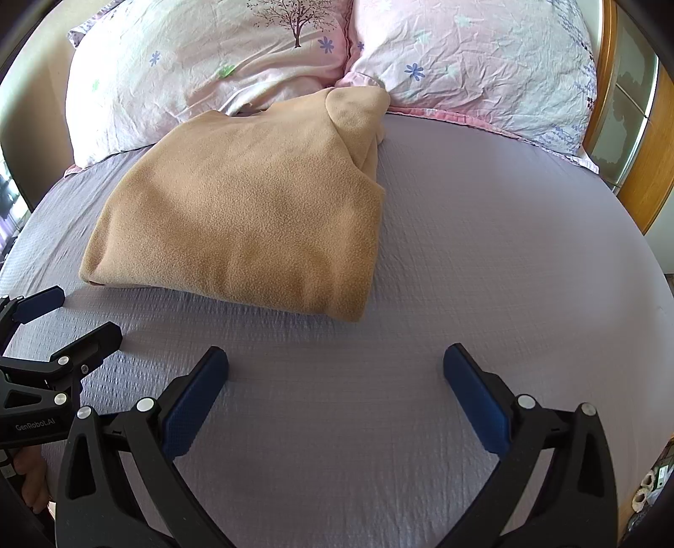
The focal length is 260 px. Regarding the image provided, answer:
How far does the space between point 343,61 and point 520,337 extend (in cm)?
38.4

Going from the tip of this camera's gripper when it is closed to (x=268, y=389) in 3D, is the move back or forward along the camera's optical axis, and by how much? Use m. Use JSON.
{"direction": "back", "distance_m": 0.023}

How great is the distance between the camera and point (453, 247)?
160 mm

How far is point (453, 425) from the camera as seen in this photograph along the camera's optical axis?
96 mm

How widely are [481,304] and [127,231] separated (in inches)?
8.29

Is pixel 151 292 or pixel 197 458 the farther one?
pixel 151 292

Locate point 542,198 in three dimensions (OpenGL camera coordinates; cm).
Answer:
(22.3, 8.4, -20.8)

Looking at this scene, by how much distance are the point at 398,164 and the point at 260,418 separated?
0.735 ft

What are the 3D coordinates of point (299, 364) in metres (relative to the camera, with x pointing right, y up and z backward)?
(-0.018, -0.041, -0.114)

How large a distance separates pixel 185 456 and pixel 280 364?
0.221 ft

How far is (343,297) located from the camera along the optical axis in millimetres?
97

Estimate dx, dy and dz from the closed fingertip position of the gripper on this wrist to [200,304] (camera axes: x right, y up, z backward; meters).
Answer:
(-0.078, 0.020, -0.001)

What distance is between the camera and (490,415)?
6.5 cm

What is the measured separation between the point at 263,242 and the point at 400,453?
0.355 feet

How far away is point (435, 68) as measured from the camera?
23.4 cm

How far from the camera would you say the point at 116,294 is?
13.5 cm

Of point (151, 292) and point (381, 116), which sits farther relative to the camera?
point (381, 116)

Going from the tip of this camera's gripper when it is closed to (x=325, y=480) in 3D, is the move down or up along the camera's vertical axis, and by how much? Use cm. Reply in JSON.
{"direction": "down", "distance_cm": 4.7}

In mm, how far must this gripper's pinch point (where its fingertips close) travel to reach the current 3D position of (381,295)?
35

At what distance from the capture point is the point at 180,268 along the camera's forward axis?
0.102 m

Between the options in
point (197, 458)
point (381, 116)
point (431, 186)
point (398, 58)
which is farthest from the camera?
point (398, 58)

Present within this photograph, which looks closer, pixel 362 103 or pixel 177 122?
pixel 362 103

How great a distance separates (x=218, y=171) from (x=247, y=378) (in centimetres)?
11.2

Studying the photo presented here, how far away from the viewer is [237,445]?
89 mm

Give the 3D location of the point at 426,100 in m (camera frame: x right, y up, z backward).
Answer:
(0.122, 0.241, -0.284)

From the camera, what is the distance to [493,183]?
213 mm

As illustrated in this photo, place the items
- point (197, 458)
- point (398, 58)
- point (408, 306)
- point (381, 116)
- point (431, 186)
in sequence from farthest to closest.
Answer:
point (398, 58) → point (431, 186) → point (381, 116) → point (408, 306) → point (197, 458)
